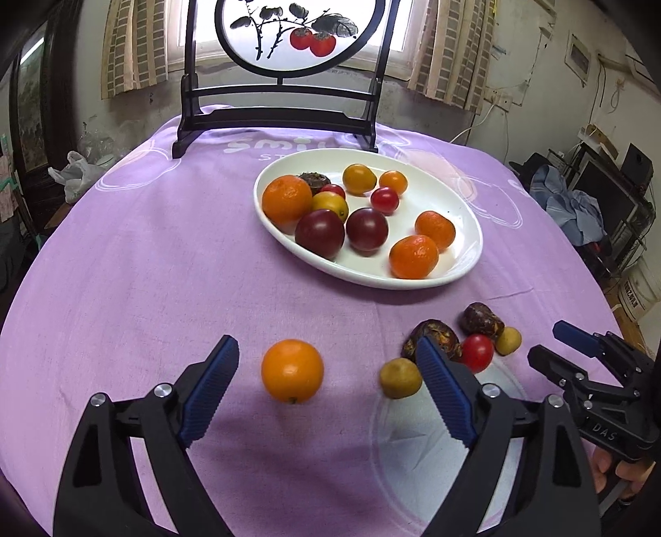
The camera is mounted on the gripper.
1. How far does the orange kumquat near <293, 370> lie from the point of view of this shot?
It's roughly 5 inches from the lens.
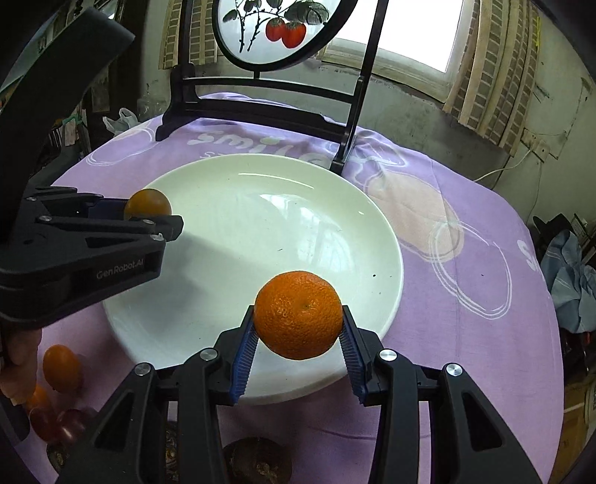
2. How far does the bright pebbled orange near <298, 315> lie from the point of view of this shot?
It's roughly 4 inches from the lens.
